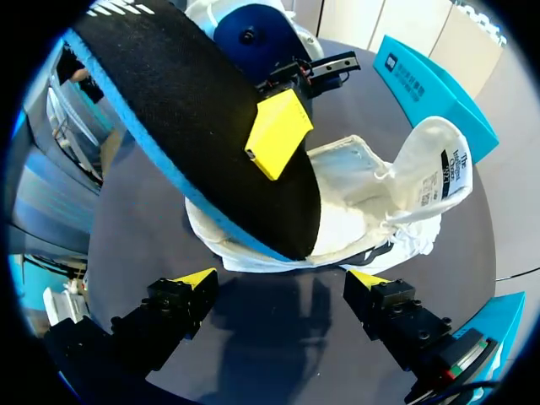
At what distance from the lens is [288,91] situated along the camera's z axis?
7.4 centimetres

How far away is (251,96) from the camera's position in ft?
0.23

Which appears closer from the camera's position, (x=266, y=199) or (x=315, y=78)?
(x=266, y=199)

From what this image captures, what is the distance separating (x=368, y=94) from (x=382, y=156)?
7.73 inches

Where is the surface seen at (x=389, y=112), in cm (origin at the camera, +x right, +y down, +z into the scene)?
(23.8, -21.0, 30.0)

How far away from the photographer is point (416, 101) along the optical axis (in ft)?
0.84

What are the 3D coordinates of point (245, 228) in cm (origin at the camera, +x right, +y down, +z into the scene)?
(-1.3, 0.7, 6.2)

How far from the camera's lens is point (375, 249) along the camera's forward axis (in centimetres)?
13.9

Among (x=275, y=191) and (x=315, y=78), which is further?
(x=315, y=78)

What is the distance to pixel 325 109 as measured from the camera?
28.1 cm

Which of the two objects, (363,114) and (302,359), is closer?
(302,359)

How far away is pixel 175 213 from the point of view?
0.664 feet

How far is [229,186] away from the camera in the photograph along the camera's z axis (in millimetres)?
56

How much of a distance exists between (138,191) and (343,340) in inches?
13.93

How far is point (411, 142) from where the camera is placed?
0.304 ft

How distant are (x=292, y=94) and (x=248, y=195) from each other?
0.05 metres

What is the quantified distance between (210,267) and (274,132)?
171mm
